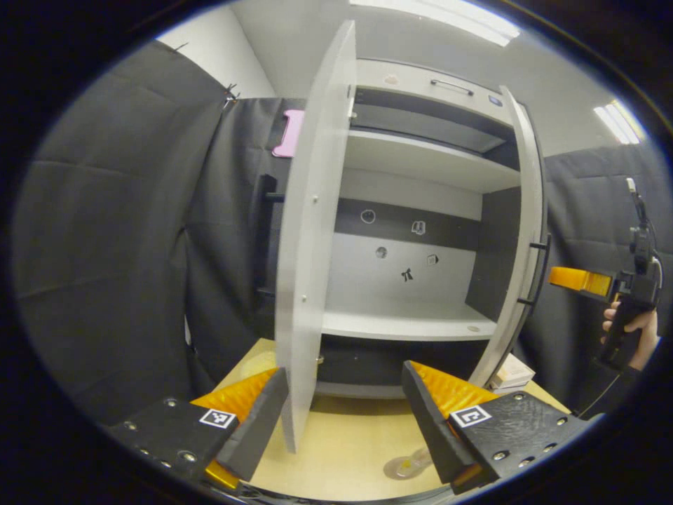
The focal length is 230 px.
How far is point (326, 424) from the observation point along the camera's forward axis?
1.411 ft

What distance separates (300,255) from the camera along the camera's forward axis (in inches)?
6.75

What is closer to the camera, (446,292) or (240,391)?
(240,391)

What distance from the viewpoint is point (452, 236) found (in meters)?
0.688

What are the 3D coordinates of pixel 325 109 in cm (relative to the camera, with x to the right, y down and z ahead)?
(-1.1, -14.7, 16.3)

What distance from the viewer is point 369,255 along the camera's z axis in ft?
2.343

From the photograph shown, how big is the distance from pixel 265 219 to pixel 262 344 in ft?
2.159

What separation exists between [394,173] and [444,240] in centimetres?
30.3

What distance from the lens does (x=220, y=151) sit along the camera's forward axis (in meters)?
0.879

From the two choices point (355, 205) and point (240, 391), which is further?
point (355, 205)

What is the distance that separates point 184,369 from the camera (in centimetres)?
73.5

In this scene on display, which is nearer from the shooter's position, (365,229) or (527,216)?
(527,216)

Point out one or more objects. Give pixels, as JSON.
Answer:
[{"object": "wooden table", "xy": [350, 442]}]

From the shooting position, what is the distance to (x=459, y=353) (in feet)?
2.045

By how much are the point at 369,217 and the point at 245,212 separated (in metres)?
0.549

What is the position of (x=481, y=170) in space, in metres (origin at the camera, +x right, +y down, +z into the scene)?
(0.377, -0.246, 0.460)

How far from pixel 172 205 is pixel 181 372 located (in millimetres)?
861

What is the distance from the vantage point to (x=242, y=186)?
90.4 cm
